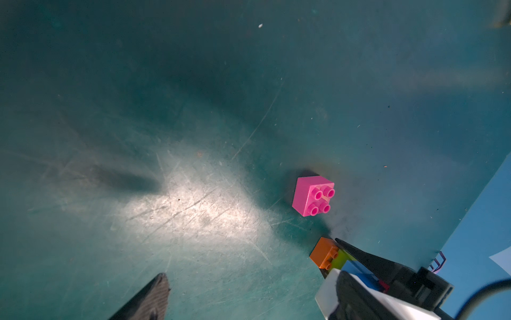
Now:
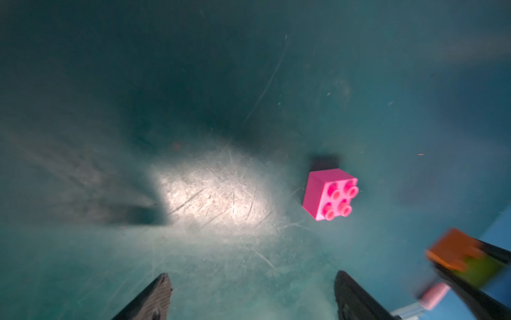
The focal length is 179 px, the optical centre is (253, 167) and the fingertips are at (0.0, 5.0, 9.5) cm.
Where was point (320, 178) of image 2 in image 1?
[306, 183]
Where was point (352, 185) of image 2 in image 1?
[331, 188]
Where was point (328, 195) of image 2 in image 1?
[312, 196]
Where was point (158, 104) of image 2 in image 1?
[189, 123]
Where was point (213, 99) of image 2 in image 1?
[228, 120]
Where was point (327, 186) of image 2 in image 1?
[311, 188]
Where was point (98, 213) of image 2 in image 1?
[135, 205]
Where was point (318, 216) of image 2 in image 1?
[305, 214]
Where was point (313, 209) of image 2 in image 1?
[300, 207]
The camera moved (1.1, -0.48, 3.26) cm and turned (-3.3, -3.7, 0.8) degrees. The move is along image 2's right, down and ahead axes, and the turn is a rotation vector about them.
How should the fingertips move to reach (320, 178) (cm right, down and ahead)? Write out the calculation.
Same point in image 1: (306, 183)
Lens distortion: small
Corrected for the turn = (306, 183) rotated by (3.3, 3.7, -0.8) degrees = (319, 172)
Parallax in y = 172 - 178 = -6 px, too small to triangulate
Estimated depth ~ 13.4 cm
Right of the camera = (x - centre x) * depth / focal length = (320 - 253) * 13.4 / 179 = 5.0 cm
Down from the camera = (y - centre y) * depth / focal length = (178 - 167) * 13.4 / 179 = 0.8 cm
Offset = (right, down, depth) - fingertips = (5.0, 0.8, 13.4) - (0.0, 5.0, 9.5) = (5.0, -4.2, 3.9) cm
Is that point where the fingertips would close? no
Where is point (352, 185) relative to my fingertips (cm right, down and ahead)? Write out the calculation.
Same point in image 1: (331, 188)
Lens distortion: small
Corrected for the turn = (331, 188) rotated by (3.3, 3.7, -0.8) degrees = (345, 177)
Parallax in y = 177 - 185 = -8 px, too small to triangulate
Estimated depth ~ 13.8 cm
Right of the camera = (x - centre x) * depth / focal length = (352 - 253) * 13.8 / 179 = 7.6 cm
Down from the camera = (y - centre y) * depth / focal length = (185 - 167) * 13.8 / 179 = 1.4 cm
Offset = (right, down, depth) - fingertips = (7.6, 1.4, 13.8) - (0.0, 5.0, 9.5) = (7.6, -3.6, 4.3) cm
Is that point where the fingertips would close? no
